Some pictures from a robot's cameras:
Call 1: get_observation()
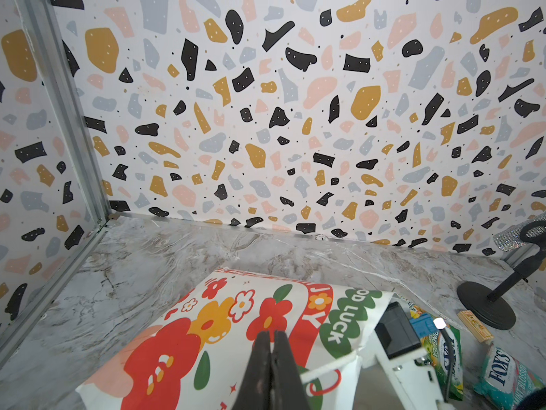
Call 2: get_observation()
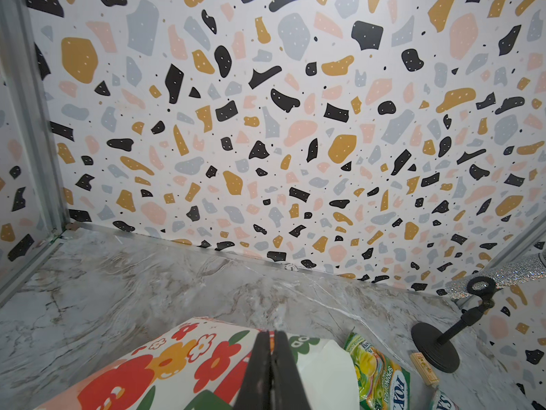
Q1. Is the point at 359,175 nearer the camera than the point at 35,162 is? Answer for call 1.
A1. no

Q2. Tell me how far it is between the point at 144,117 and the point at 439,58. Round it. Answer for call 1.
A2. 59 cm

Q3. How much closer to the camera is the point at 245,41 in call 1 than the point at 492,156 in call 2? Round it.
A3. 11 cm

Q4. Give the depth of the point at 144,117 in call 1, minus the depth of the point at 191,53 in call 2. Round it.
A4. 8 cm

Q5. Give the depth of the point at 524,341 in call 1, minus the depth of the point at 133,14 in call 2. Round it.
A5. 10 cm

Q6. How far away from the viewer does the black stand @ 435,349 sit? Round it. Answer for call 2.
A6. 54 cm

